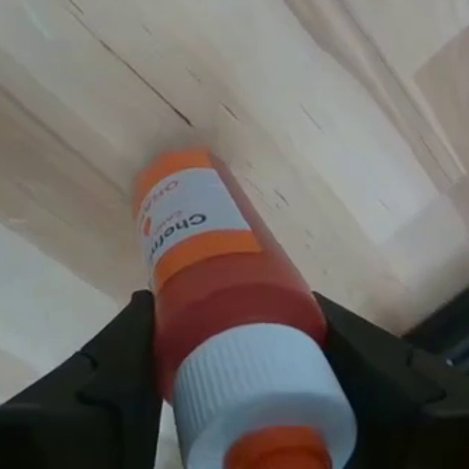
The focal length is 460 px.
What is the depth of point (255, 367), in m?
0.068
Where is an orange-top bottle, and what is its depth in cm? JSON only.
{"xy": [240, 326], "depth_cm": 7.5}
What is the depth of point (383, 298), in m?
0.205
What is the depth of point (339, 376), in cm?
8.0
